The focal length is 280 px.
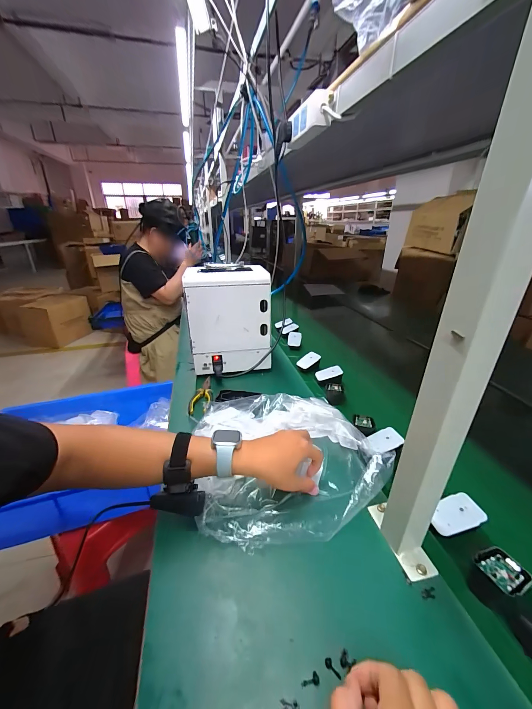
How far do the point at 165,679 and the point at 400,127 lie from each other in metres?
1.082

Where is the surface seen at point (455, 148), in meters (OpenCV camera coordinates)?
(0.518, -0.564, 0.760)

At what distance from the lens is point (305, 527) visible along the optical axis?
397 mm

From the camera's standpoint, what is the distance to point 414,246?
1.895 m

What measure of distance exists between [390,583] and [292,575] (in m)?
0.120

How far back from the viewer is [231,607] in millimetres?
316

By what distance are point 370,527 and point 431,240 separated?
6.362ft

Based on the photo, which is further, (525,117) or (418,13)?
(418,13)

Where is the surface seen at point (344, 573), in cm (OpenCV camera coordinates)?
(9.8, 27.5, 34.9)

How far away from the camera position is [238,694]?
0.256 m

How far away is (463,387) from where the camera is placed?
26.1cm

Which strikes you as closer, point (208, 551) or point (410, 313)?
point (208, 551)

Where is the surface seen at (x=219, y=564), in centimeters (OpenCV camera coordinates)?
(-6.0, 27.0, 35.7)

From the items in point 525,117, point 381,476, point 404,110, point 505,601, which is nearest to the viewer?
point 525,117

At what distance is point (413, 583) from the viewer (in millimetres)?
335

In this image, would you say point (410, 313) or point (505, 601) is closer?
point (505, 601)

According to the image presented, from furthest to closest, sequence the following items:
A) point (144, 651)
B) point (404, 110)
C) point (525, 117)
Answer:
point (404, 110) > point (144, 651) > point (525, 117)

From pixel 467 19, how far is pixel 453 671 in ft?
1.982

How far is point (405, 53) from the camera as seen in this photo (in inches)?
12.48

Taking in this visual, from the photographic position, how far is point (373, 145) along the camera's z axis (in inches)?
33.03

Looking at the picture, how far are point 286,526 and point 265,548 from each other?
0.042 meters

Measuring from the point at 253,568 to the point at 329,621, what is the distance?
0.100 m

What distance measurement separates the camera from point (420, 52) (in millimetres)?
302
